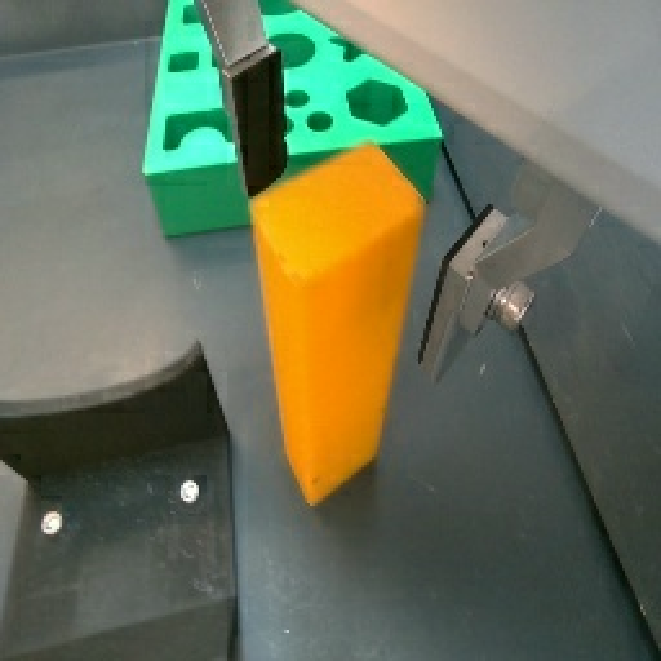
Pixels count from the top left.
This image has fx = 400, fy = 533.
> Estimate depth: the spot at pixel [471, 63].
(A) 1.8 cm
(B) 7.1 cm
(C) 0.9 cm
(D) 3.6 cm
(B)
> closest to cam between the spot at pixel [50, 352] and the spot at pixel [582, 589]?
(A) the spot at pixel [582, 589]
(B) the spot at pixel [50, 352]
(A)
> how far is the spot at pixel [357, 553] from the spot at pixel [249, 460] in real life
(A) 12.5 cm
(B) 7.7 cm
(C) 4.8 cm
(B)
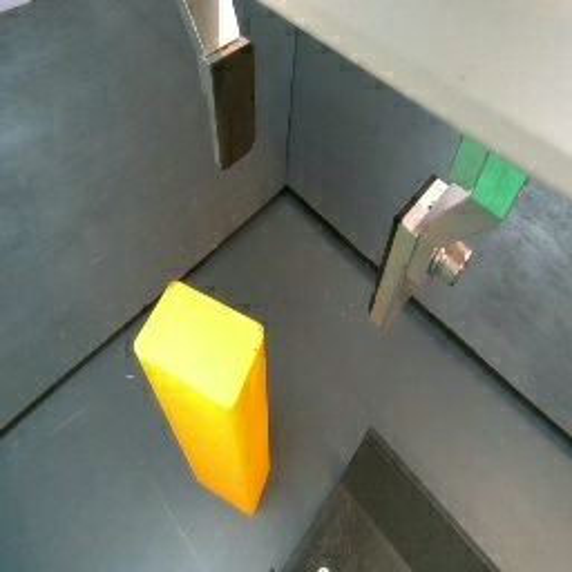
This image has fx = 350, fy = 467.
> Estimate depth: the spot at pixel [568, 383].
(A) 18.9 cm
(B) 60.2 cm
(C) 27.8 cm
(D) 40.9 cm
(C)
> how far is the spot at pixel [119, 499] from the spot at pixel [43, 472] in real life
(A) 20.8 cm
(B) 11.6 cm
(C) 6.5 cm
(C)
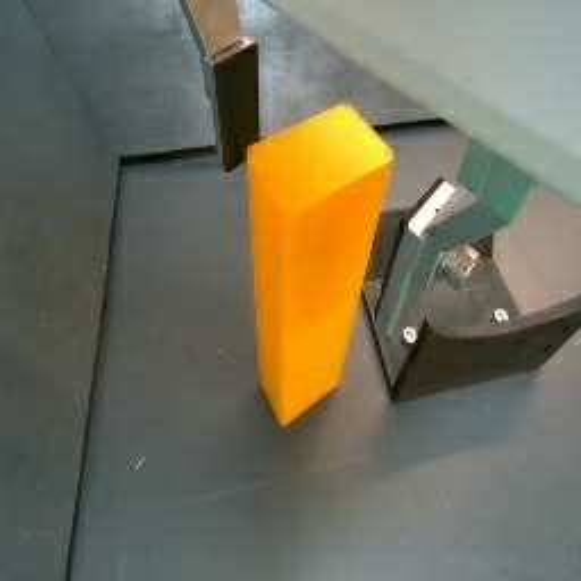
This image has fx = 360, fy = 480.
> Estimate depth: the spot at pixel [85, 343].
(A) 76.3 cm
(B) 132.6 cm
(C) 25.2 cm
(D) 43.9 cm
(C)
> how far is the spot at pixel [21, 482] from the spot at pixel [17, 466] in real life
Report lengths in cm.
0.7 cm
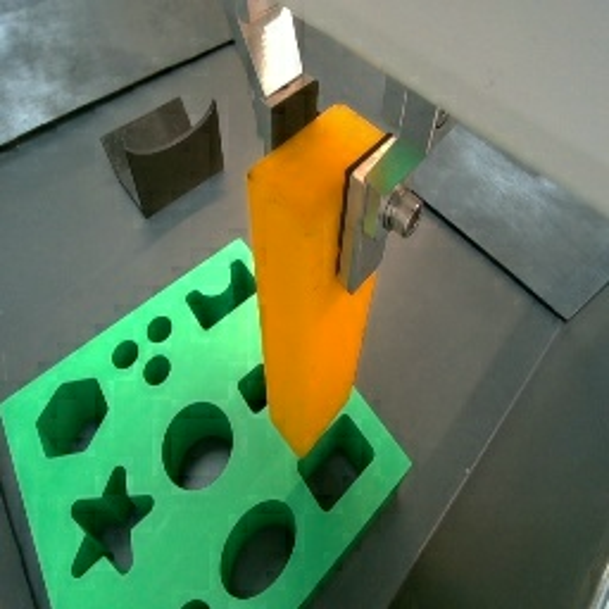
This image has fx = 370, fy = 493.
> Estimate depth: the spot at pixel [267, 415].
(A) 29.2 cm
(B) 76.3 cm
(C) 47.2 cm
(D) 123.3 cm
(A)
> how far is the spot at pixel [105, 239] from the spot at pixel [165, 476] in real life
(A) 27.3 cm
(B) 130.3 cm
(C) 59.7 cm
(A)
